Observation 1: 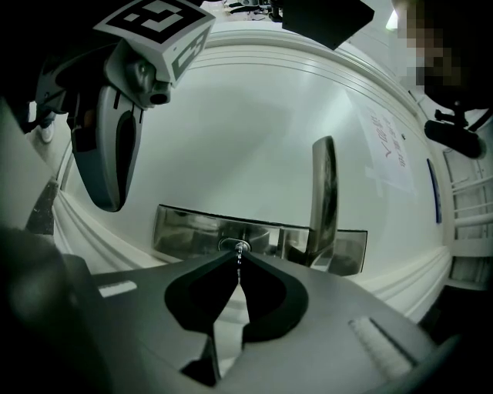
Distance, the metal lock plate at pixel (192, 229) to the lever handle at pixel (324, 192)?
15cm
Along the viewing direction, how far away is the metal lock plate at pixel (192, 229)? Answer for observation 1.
14cm
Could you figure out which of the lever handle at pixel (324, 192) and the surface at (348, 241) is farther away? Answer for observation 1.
The surface at (348, 241)
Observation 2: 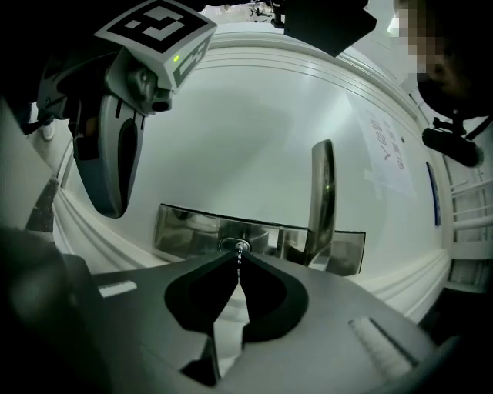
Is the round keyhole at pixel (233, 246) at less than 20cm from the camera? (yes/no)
Yes
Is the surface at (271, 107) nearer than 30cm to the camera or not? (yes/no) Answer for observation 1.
Yes
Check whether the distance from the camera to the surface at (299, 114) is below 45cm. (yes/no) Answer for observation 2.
Yes
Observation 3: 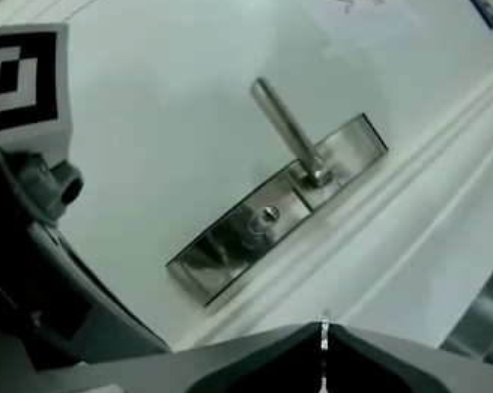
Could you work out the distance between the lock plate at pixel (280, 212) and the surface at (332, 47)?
26cm
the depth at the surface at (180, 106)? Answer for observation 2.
21cm
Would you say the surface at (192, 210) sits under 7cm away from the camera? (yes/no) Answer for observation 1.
No
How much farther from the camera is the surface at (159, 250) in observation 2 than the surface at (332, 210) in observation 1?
7cm
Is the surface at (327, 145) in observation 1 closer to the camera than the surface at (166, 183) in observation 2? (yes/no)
Yes
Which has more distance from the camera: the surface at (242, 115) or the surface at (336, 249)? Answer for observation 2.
The surface at (242, 115)
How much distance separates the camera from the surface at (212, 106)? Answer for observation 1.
20cm
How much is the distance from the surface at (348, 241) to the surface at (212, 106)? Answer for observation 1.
34cm
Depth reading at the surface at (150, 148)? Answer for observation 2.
19cm
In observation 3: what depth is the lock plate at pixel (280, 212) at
27cm
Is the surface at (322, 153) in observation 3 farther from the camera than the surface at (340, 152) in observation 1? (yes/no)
Yes
